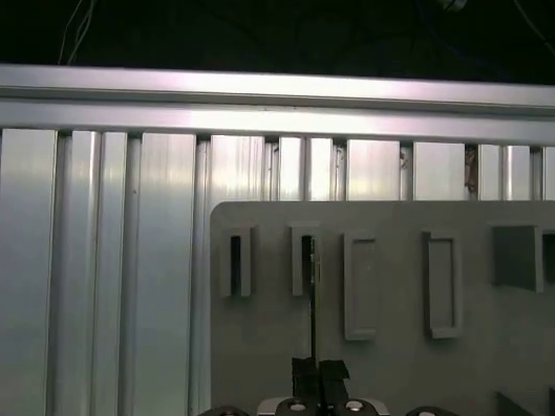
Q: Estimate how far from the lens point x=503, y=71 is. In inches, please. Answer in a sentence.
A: Point x=503, y=71 has a depth from the camera of 42.9 inches.
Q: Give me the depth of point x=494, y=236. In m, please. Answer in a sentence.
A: The distance from the camera to point x=494, y=236 is 0.231 meters.
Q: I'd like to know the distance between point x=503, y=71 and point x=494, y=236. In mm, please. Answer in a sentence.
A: Point x=503, y=71 and point x=494, y=236 are 1054 millimeters apart.
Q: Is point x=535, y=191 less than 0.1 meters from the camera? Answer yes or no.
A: No.
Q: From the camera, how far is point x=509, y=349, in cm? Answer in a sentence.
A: From the viewpoint of this photo, point x=509, y=349 is 23.0 centimeters away.
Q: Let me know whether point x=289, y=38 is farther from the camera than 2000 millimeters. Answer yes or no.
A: No.
